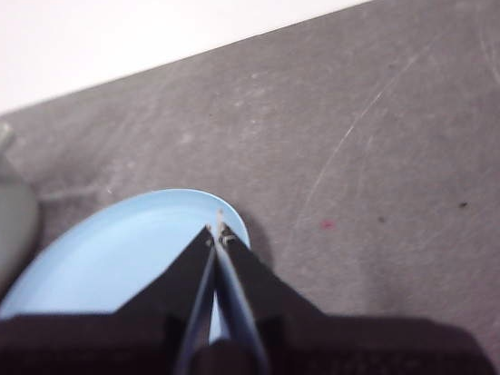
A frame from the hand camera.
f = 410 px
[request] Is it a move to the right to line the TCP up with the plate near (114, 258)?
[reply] Nope
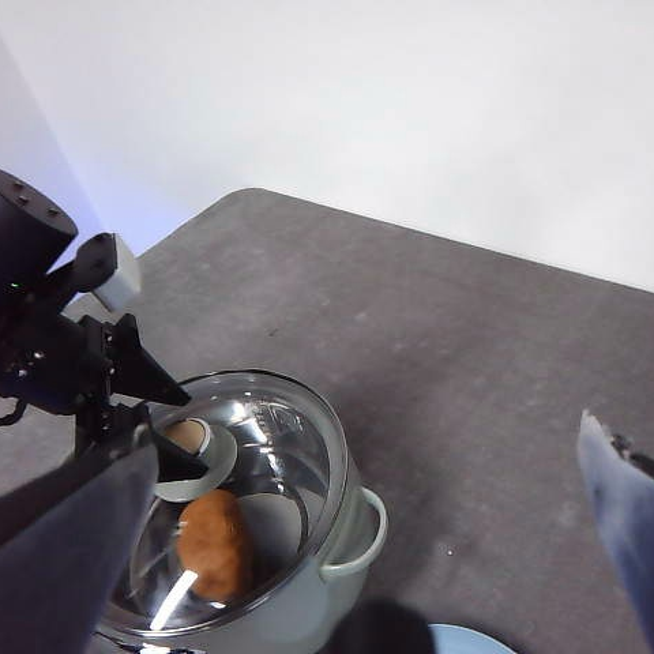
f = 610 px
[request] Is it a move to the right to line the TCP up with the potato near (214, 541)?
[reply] Nope
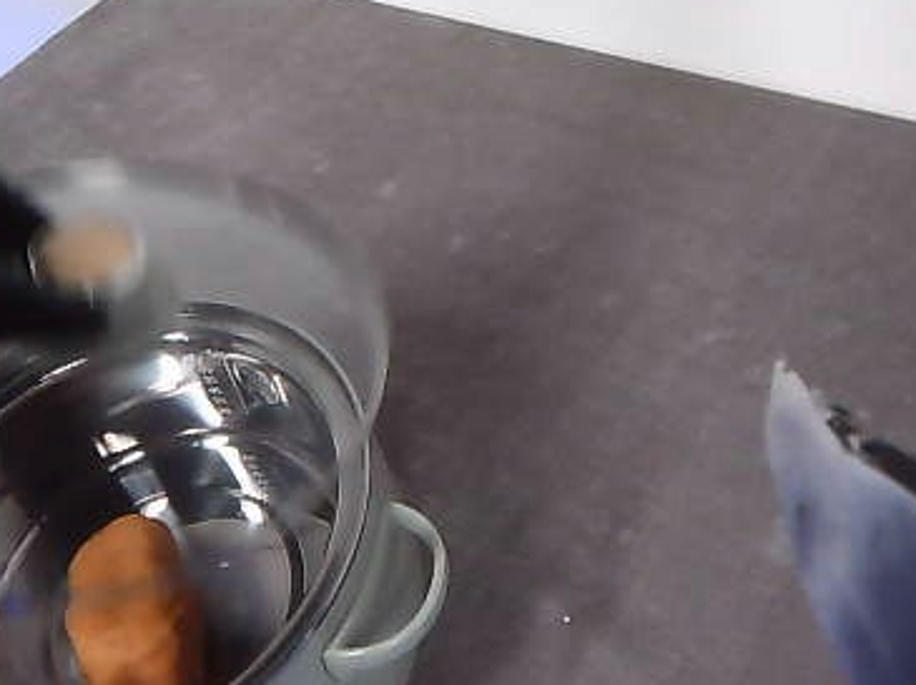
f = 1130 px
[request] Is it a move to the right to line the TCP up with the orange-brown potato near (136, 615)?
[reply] Nope
